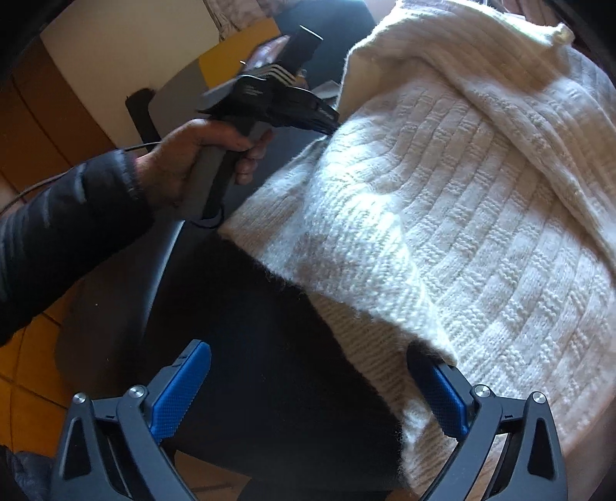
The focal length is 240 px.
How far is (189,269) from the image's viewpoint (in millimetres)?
224

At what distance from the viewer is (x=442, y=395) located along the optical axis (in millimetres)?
66

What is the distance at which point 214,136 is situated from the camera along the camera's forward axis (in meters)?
0.16

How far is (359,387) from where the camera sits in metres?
0.11

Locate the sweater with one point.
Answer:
(443, 216)

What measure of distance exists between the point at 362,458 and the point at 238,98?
0.791ft

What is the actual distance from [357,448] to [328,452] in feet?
0.05

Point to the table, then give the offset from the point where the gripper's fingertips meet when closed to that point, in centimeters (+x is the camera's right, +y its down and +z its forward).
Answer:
(262,347), offset (-3.1, 1.6, 1.9)

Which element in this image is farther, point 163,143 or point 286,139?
point 286,139

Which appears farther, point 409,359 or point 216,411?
point 216,411

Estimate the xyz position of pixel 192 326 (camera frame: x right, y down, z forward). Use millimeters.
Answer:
(-98, 50, 182)

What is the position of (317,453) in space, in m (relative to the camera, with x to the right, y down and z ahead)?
(0.006, 0.099, 0.098)

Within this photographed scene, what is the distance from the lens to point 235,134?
0.16 metres

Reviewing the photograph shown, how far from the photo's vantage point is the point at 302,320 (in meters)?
0.15

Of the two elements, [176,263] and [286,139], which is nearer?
[176,263]

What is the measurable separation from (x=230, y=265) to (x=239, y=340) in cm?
7.3

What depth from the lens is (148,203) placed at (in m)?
0.17

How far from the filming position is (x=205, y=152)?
172 mm

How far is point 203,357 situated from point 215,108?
6.91 inches
